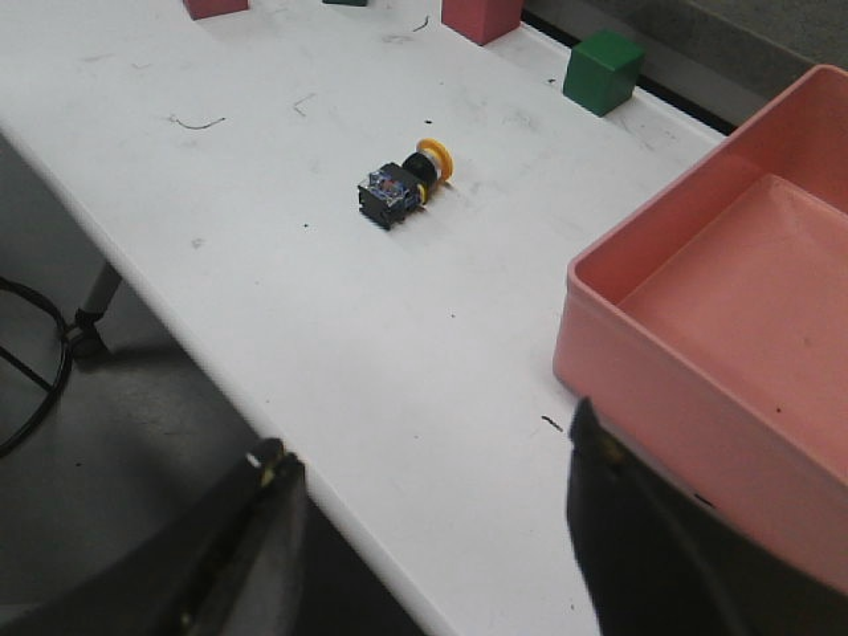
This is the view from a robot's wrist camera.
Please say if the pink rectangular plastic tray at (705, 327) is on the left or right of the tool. Right.
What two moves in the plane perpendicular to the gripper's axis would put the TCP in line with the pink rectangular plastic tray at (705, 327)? Right by 0.194 m, down by 0.107 m.
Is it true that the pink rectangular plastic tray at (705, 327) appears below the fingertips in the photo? No.
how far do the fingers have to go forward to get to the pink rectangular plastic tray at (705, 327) 0.327 m.
